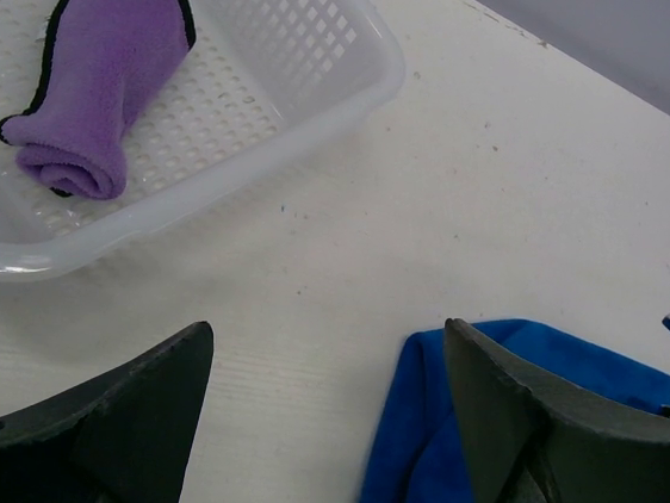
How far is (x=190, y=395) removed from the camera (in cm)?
12.7

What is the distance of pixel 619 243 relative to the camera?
0.51m

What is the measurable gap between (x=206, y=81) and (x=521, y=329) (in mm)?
318

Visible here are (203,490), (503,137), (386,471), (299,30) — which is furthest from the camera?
(503,137)

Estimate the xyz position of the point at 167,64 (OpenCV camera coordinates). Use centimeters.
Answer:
(-10.6, -11.8, 29.7)

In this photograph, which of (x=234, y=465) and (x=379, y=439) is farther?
(x=379, y=439)

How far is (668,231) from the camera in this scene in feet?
1.83

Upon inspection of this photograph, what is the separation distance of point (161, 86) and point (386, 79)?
0.14m

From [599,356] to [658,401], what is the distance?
0.289 ft

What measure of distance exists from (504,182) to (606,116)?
24.7cm

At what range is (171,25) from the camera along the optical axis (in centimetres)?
29.1

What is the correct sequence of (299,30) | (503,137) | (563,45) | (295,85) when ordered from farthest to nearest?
(563,45)
(503,137)
(295,85)
(299,30)

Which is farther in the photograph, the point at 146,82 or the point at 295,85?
the point at 295,85

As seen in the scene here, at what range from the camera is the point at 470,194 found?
42.9cm

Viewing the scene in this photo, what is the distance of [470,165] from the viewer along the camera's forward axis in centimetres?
44.2

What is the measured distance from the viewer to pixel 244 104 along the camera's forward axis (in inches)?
13.86

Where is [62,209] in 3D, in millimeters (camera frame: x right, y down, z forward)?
(-158, -25, 275)

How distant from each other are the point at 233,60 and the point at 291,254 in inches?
6.27

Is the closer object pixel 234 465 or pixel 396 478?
pixel 234 465

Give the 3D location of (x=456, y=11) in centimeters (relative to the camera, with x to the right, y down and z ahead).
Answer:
(13.7, -27.1, 51.5)

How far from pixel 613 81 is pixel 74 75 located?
690 millimetres

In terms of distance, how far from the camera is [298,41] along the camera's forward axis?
328 millimetres

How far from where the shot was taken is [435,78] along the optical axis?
462mm
